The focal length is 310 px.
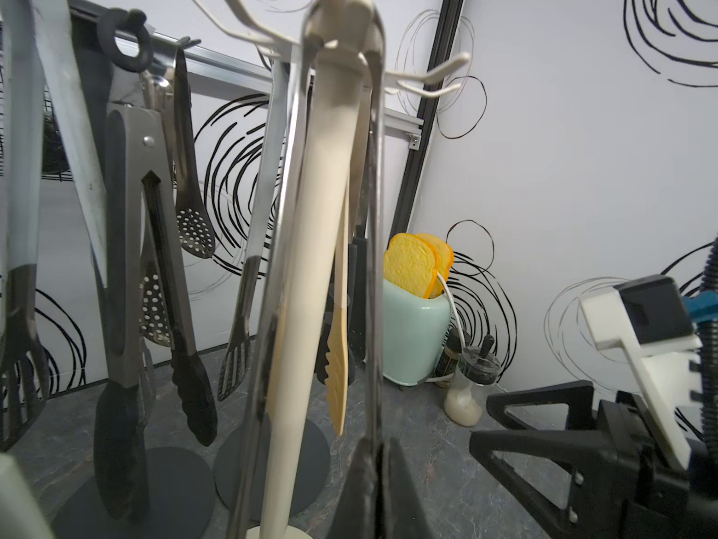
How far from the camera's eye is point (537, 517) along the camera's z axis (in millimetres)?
172

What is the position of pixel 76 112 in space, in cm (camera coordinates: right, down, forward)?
(-12.9, -6.8, 15.0)

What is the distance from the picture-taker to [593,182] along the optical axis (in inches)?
19.31

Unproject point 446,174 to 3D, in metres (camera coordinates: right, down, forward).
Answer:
(0.202, -0.202, 0.698)

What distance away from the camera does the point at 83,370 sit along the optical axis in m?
0.48

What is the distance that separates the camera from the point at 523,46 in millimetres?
549

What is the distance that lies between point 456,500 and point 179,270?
0.42 metres

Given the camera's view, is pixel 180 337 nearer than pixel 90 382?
Yes

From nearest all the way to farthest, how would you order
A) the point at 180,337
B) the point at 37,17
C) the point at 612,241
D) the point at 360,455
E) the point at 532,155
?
the point at 360,455, the point at 37,17, the point at 180,337, the point at 612,241, the point at 532,155

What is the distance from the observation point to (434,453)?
44.9 centimetres

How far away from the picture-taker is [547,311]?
56.7 centimetres

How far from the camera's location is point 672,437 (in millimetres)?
152

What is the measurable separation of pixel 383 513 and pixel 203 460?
0.41 meters

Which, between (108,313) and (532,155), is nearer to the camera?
(108,313)

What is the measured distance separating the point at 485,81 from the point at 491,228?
0.895 feet

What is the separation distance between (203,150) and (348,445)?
455 mm

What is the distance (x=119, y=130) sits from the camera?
157 millimetres
